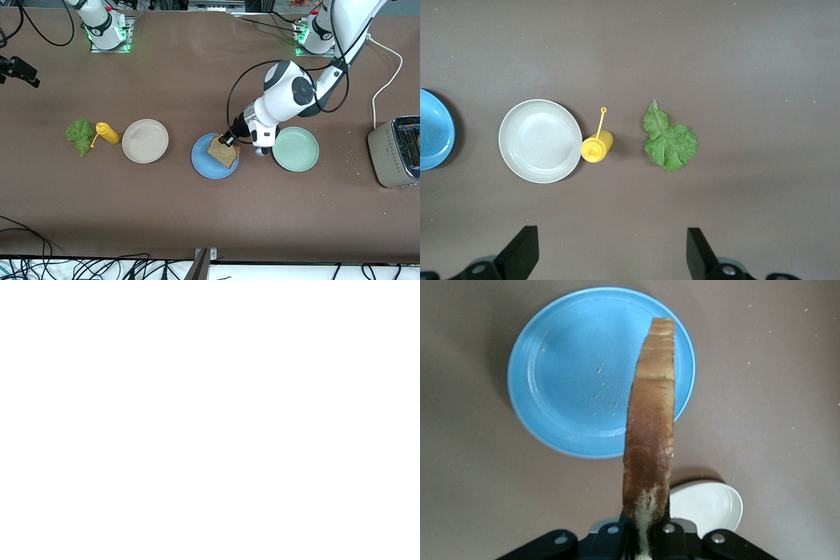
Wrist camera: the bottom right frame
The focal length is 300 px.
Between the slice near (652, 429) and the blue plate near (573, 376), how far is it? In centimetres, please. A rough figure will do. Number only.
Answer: 23
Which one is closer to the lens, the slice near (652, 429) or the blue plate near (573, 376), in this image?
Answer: slice
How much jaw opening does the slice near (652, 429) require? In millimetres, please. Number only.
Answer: 18
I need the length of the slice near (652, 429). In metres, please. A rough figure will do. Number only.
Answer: 0.12
